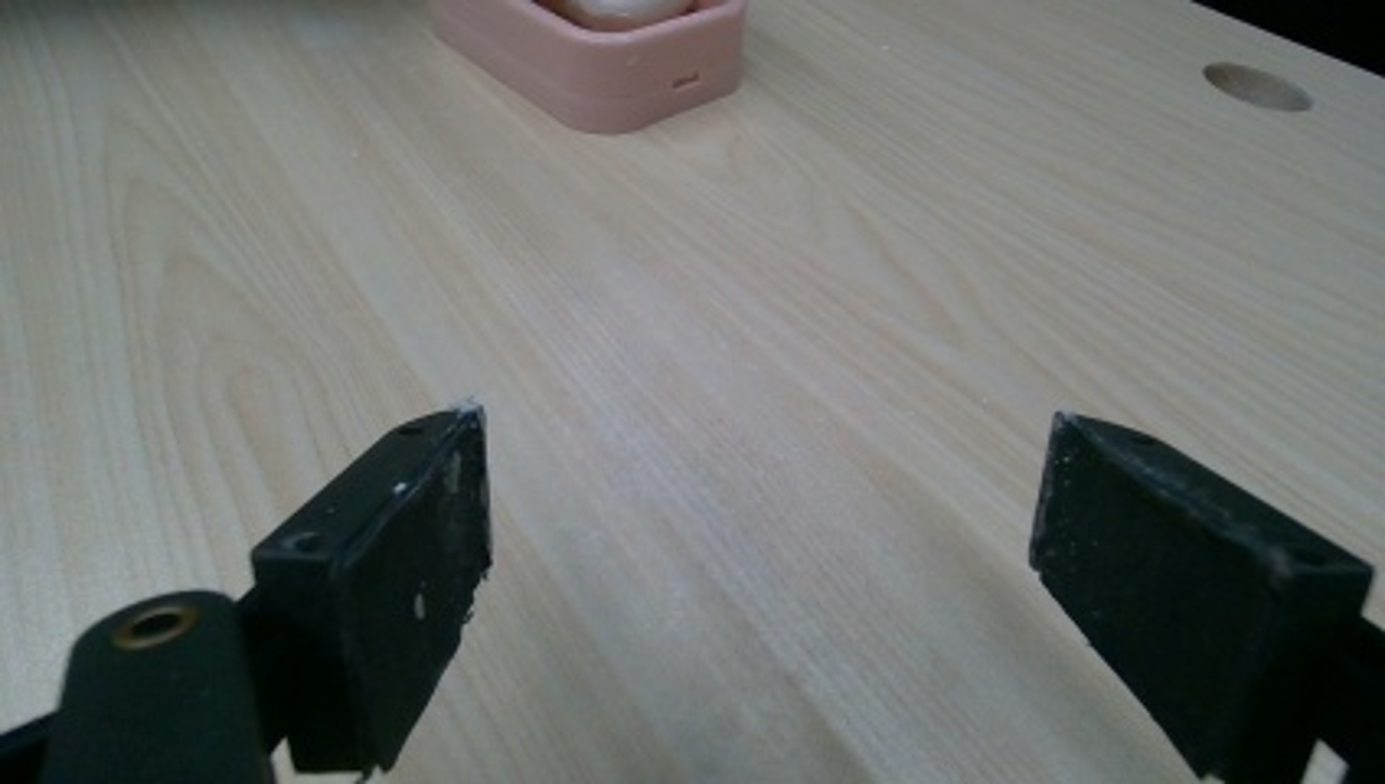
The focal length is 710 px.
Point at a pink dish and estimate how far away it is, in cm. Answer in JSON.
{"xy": [599, 57], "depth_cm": 24.0}
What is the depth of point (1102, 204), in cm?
25.3
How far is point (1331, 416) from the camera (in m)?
0.194
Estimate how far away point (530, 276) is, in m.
0.206
